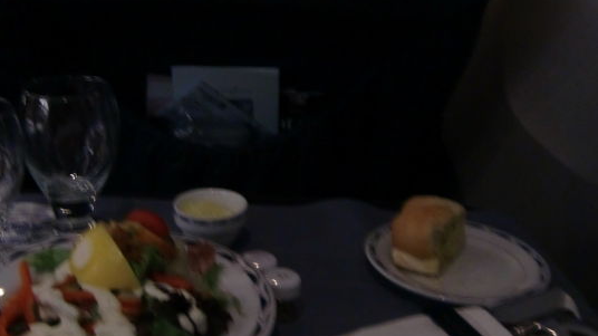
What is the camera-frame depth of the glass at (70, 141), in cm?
60.8
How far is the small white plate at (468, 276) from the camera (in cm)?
54.7
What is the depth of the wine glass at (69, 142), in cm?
60.8
